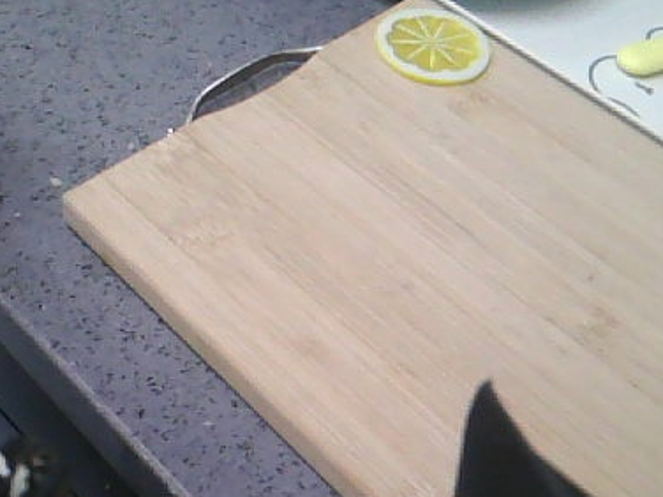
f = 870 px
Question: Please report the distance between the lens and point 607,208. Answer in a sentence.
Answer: Along the camera's viewing axis, point 607,208 is 39.9 cm out.

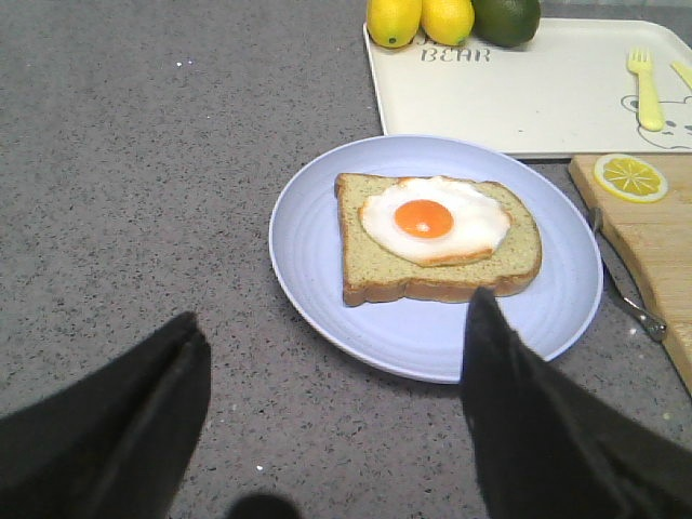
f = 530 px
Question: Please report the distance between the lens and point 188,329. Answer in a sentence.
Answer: Along the camera's viewing axis, point 188,329 is 10.0 cm out.

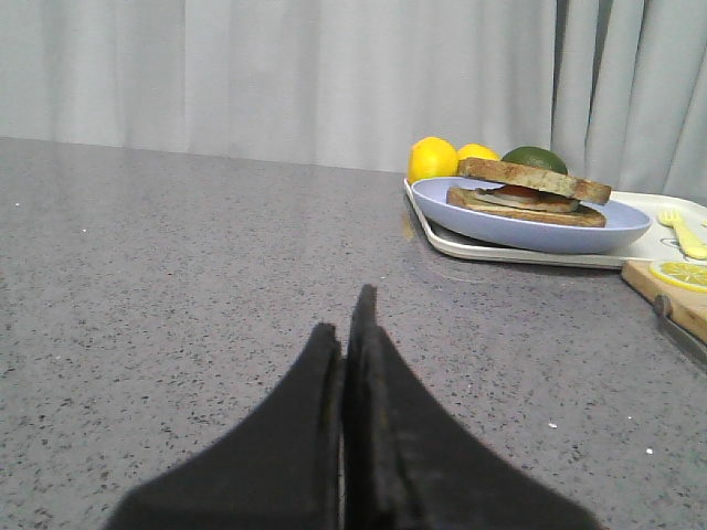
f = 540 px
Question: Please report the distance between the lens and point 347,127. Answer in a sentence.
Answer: Along the camera's viewing axis, point 347,127 is 76.6 cm out.

